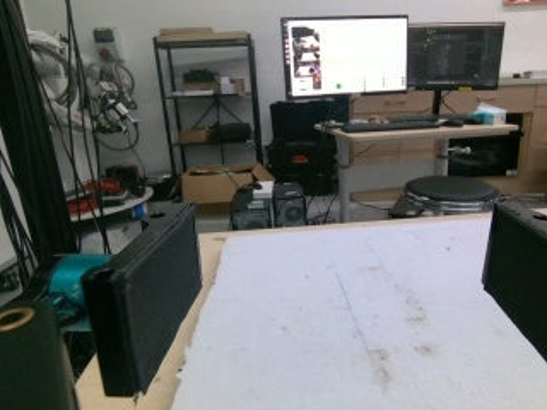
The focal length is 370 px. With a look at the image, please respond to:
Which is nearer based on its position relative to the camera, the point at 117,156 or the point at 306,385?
the point at 306,385

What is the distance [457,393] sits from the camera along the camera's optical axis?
0.229 m

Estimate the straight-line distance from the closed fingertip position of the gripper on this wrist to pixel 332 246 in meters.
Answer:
0.358

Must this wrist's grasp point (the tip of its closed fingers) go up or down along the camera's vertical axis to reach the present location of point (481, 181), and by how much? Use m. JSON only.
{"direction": "up", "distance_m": 0.092}

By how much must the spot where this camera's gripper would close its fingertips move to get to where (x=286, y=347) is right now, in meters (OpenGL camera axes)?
(-0.009, -0.104, -0.178)

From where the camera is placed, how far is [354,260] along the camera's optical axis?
1.388ft

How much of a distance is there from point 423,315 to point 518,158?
2858 millimetres

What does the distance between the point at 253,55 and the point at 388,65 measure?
142.5 cm

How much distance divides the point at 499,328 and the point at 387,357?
3.96 inches

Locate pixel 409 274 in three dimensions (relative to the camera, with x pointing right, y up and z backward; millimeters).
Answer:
(144, -73, -381)

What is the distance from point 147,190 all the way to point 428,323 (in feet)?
9.388

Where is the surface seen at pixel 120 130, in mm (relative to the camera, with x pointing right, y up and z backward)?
(-1062, 521, -2692)

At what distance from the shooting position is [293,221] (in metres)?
1.805

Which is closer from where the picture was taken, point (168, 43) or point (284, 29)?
point (284, 29)

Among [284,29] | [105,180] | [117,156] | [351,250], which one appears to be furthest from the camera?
[117,156]

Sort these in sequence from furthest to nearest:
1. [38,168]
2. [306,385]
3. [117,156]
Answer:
1. [117,156]
2. [38,168]
3. [306,385]

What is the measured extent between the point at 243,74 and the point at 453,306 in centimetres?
306.9

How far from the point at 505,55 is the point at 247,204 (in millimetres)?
2692

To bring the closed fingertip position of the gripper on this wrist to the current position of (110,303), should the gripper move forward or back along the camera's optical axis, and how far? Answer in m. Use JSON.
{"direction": "back", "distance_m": 0.043}

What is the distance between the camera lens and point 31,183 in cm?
106.6

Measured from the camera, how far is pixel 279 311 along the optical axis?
338mm

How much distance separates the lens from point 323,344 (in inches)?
11.41

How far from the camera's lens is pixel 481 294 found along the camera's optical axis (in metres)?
0.331

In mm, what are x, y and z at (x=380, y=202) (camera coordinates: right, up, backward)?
(791, 19, -2685)

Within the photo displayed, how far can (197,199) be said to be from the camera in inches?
103.62

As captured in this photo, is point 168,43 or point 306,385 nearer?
point 306,385

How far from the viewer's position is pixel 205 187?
2.611 meters
